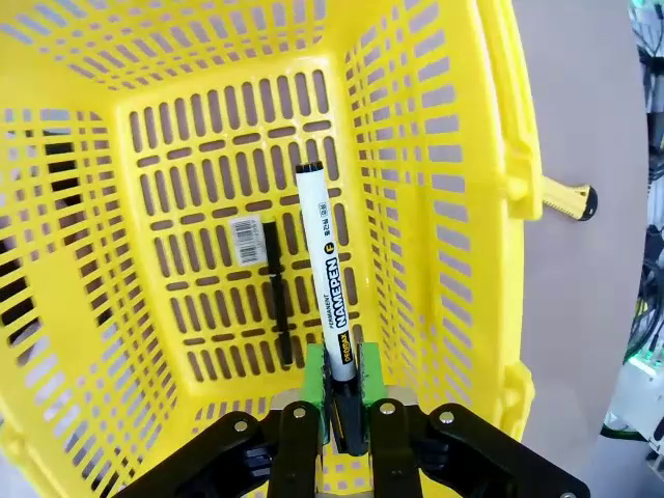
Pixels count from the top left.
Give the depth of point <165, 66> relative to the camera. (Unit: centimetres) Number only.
22
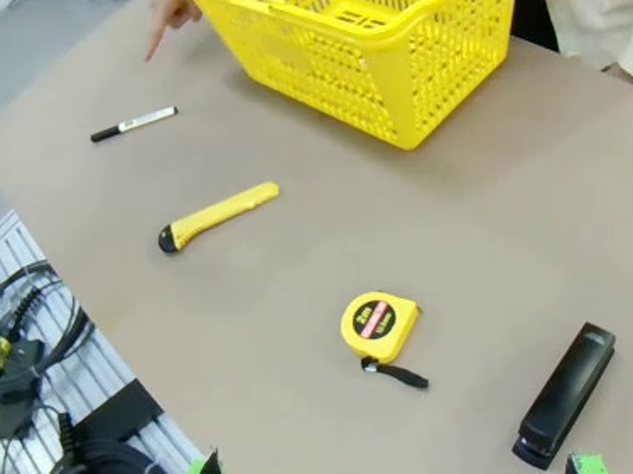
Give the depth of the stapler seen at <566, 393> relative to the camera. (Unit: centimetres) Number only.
42
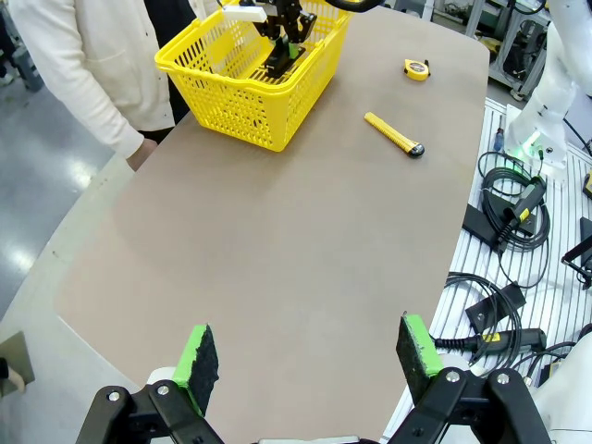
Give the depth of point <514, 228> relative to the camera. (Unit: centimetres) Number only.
66
